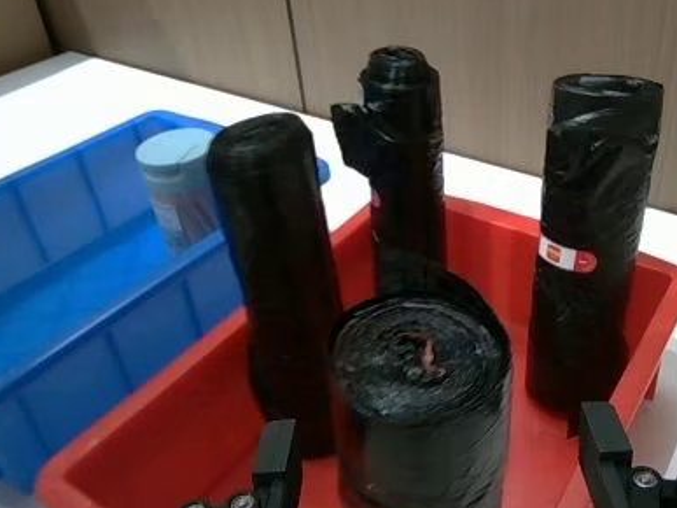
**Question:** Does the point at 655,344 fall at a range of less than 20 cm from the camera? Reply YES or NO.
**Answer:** NO

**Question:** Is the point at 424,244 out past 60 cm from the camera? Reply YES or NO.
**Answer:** NO

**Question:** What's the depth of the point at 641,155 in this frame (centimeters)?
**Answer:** Around 27 cm

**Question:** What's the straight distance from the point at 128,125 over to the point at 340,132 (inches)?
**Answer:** Around 9 in

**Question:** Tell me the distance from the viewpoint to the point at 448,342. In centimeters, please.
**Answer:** Around 17 cm

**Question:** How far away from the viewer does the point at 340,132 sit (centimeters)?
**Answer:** Around 34 cm

